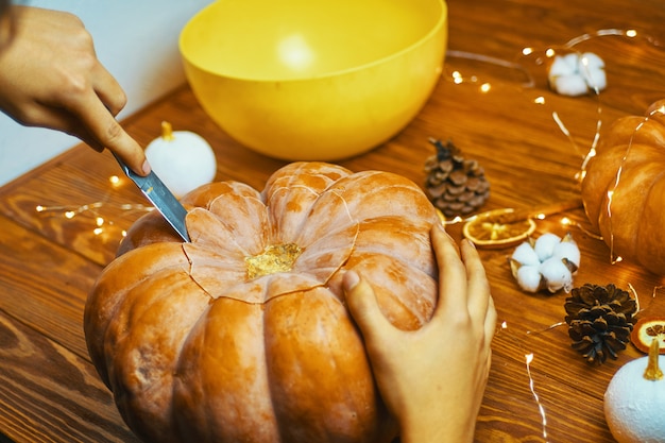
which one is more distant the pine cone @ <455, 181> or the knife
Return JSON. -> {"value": "pine cone"}
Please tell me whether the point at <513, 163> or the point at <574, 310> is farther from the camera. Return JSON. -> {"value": "point at <513, 163>"}
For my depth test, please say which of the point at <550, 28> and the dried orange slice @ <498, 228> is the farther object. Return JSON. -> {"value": "point at <550, 28>"}
